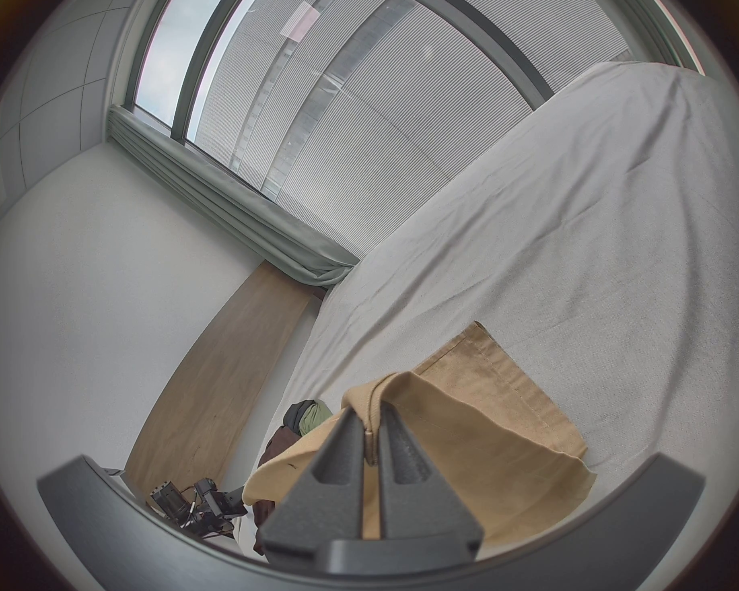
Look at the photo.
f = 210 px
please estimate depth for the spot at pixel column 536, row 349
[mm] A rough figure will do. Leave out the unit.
202
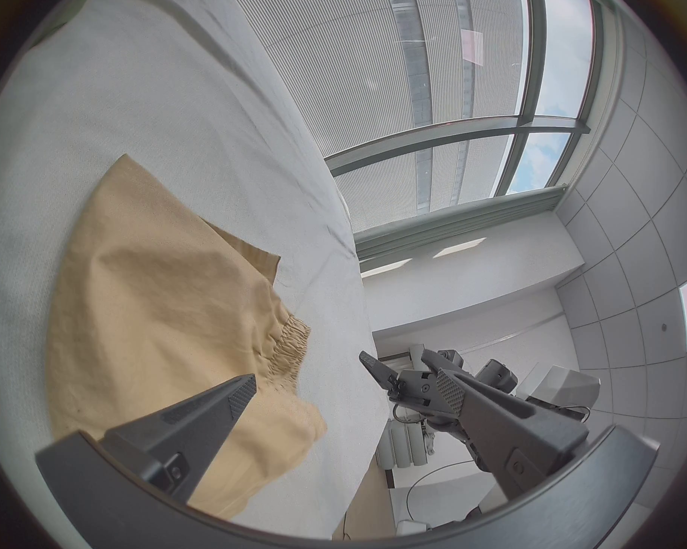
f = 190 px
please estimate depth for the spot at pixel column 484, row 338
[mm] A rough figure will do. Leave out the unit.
2050
